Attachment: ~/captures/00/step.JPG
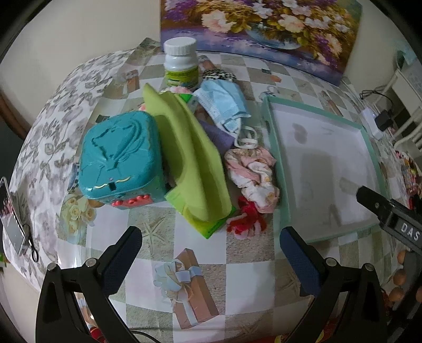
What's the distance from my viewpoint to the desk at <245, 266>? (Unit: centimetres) I'd estimate 17.1 cm.
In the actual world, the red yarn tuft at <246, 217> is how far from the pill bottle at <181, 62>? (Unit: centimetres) roughly 24.0 cm
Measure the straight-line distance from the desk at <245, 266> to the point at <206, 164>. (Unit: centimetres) About 12.8 cm, straight-line.
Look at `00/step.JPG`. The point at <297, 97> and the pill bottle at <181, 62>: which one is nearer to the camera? It's the pill bottle at <181, 62>.
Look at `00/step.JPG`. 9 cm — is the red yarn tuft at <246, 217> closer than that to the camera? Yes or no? No
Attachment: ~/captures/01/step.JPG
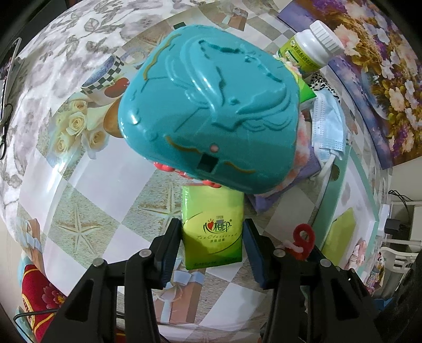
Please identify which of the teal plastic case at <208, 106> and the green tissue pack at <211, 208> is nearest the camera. The teal plastic case is closer to the camera.
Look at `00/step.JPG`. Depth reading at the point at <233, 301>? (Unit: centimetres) Maybe 15.2 cm.
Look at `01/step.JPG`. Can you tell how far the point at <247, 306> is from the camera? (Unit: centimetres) Somewhere near 15.0 cm.
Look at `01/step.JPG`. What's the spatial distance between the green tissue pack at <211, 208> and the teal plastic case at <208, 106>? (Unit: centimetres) That's roughly 7.4 cm.
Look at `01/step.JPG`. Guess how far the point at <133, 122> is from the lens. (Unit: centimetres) It's roughly 4.8 cm from the lens.
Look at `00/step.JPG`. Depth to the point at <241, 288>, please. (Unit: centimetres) Approximately 16.0 cm.
